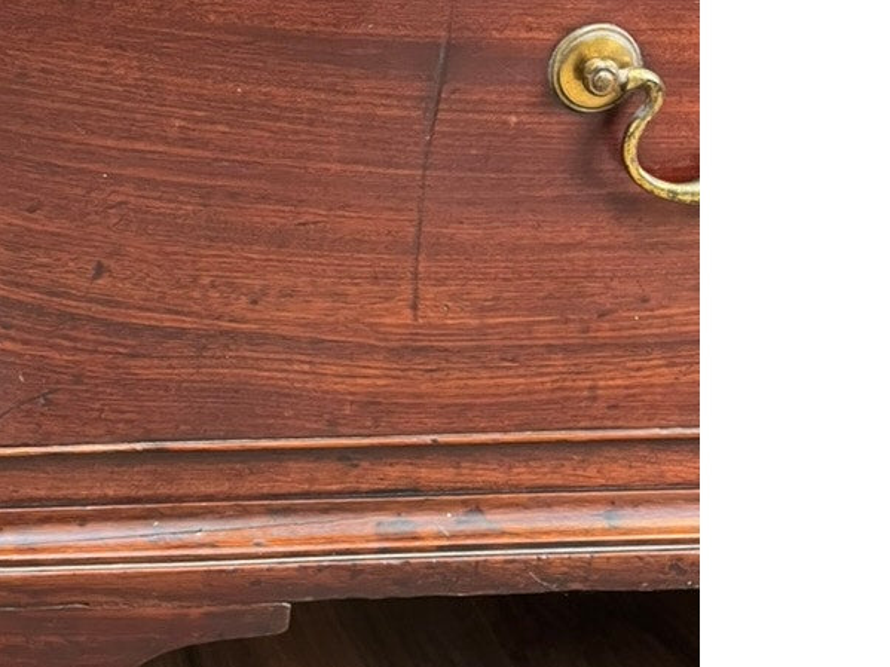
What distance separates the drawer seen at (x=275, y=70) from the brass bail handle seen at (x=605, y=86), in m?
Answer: 0.105
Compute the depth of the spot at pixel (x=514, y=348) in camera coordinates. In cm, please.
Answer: 107.6
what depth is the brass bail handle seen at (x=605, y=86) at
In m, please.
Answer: 1.036
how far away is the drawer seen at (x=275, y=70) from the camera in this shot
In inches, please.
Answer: 40.0
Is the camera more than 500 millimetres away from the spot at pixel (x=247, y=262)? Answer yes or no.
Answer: yes
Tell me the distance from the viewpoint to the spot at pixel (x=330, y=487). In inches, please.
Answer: 42.6
